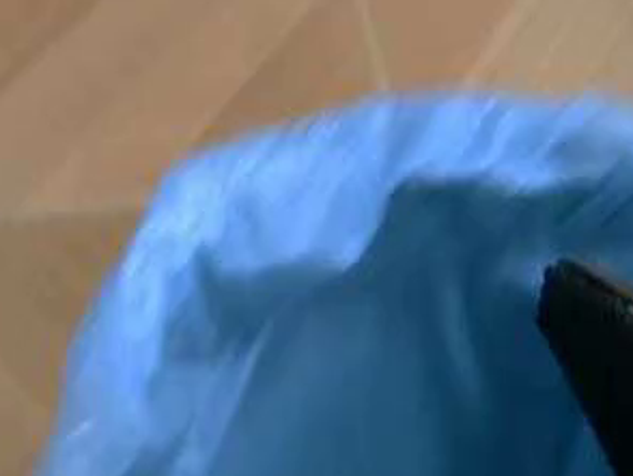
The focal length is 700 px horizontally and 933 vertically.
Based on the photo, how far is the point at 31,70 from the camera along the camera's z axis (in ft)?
1.862

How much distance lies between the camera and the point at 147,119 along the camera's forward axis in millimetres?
561

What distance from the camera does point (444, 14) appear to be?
26.55 inches

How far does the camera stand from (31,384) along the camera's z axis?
17.23 inches

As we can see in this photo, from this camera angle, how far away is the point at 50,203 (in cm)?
50.7

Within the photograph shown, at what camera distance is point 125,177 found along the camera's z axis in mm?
529

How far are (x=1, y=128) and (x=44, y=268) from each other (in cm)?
11.5

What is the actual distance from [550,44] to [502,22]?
44 millimetres

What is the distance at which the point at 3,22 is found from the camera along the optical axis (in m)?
0.588

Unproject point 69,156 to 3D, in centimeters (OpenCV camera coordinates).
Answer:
(-19.7, -4.9, 53.1)

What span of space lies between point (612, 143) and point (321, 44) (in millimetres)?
419

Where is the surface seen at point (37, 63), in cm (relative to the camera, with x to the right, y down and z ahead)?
(-24.1, -11.4, 57.2)

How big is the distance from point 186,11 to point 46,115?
15.2 centimetres

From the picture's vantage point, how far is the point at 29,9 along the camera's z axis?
0.600m

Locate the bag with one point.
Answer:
[442,459]
